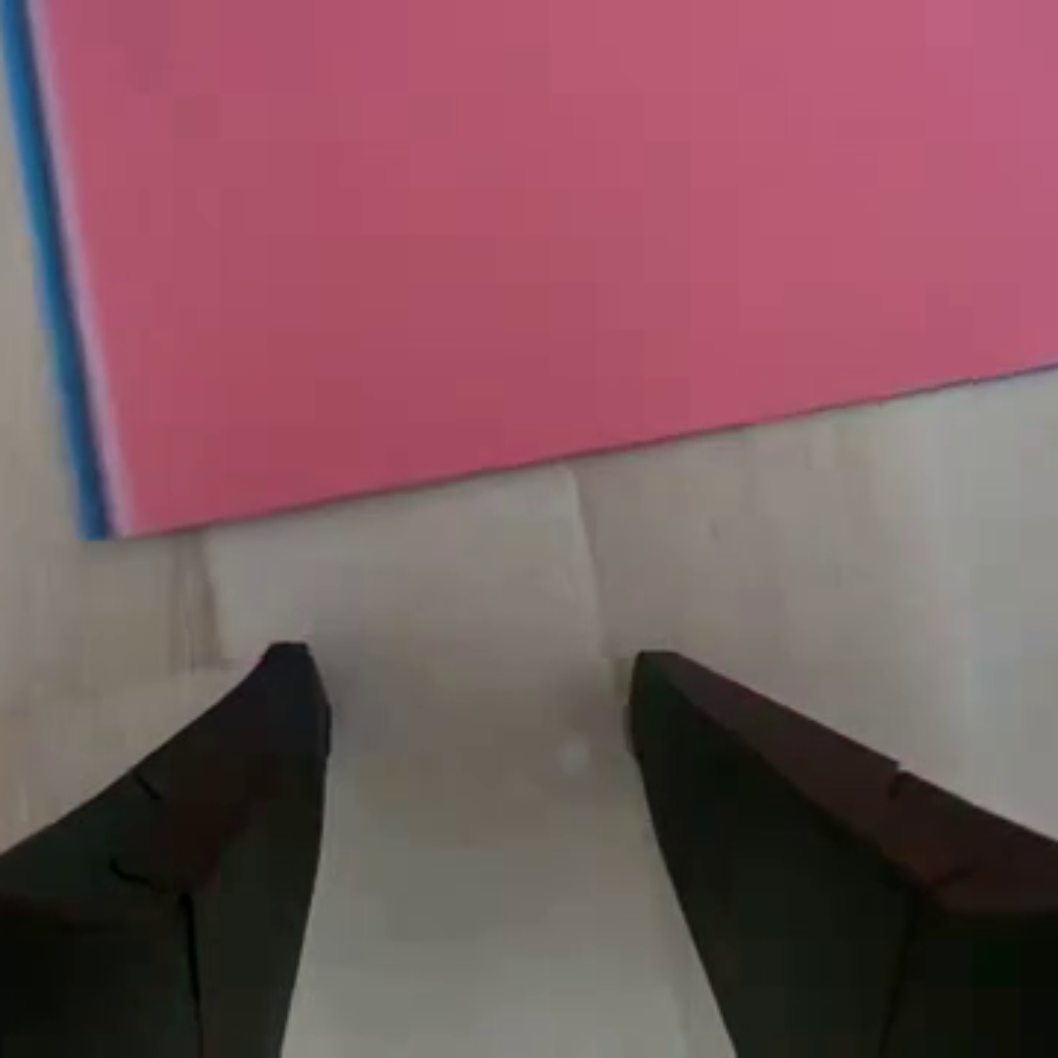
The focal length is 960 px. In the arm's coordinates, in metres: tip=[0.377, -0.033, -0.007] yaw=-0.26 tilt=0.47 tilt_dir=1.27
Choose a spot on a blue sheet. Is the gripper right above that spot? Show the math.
Blue sheet: pixel (48, 265)
Going straight down, the gripper lands at: (495, 690)
Error right in the image ≈ -0.053 m
Error up in the image ≈ 0.050 m
Image right, in the arm's axes = (cos(yaw), sin(yaw)) = (cos(-0.26), sin(-0.26)) = (0.966, -0.257)
Image up, in the arm's axes = (-sin(yaw), cos(yaw)) = (0.257, 0.966)
Move = error right × image right + error up × image up = -0.053 × (0.966, -0.257) + 0.050 × (0.257, 0.966) = (-0.038, 0.062) m
Goal = tip + move = (0.377, -0.033) + (-0.038, 0.062) = (0.339, 0.029) m
Length of the move = √((-0.038)² + 0.062²) = 0.073 m
Lined up (within 0.02 m)? 0.073 ≥ 0.02, so no
